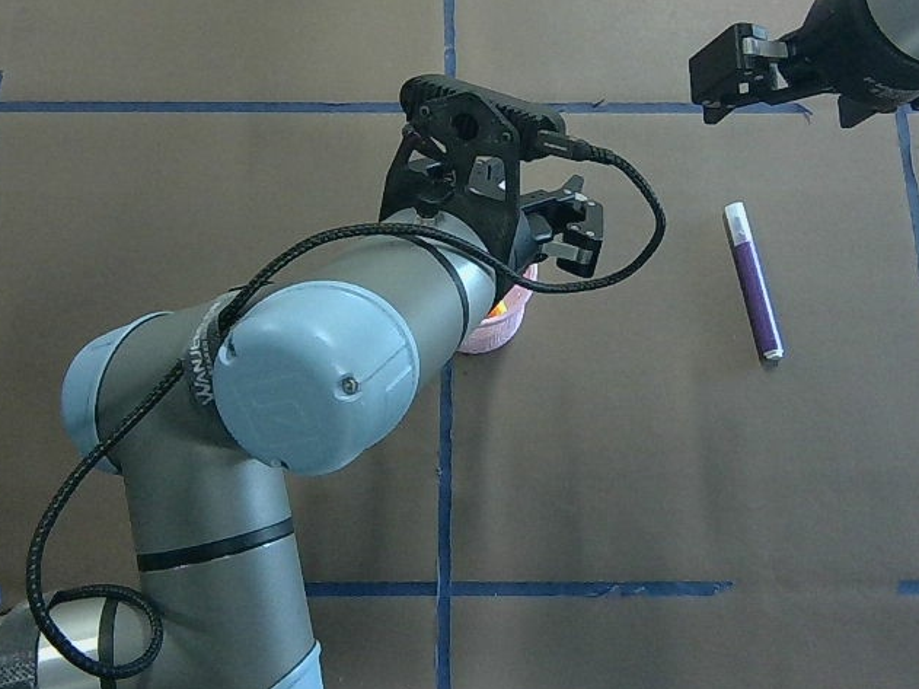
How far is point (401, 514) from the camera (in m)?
0.774
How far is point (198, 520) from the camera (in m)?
0.466
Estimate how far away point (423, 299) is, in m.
0.462
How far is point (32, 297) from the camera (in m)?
0.828
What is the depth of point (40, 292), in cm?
83.1
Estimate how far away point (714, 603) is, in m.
0.756
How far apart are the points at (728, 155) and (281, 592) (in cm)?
56.4
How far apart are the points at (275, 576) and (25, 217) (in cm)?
50.3
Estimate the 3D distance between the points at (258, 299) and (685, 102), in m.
0.546
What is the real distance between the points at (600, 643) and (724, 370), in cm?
23.1
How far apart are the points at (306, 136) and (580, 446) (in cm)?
35.2
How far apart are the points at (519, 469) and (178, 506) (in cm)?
36.8
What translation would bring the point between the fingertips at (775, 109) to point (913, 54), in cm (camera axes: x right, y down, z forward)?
0.9, -0.4, -18.4
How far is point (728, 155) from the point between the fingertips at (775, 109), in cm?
23.4
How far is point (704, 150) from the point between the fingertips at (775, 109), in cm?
23.7
